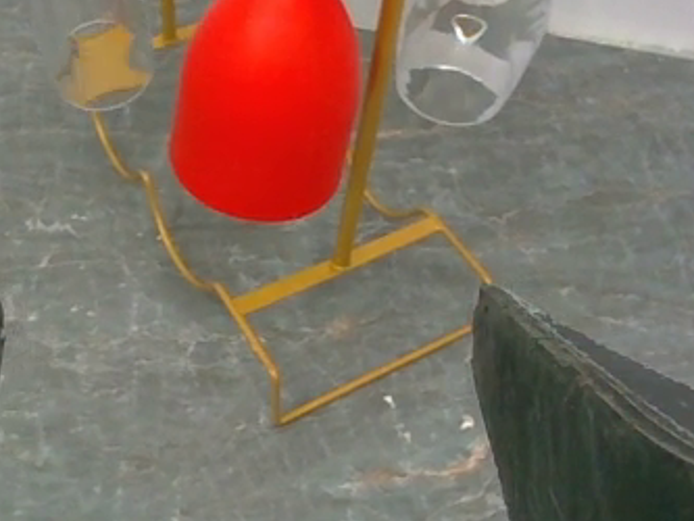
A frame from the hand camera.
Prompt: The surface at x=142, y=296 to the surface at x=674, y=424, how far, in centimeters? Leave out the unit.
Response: 50.1

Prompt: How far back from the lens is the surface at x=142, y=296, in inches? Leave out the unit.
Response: 22.3

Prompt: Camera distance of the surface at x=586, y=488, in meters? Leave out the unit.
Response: 0.107

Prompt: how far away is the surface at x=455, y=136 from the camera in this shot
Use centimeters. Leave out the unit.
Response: 69.4

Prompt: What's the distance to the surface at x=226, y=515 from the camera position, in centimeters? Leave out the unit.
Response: 49.5

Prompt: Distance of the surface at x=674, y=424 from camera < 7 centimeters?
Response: no

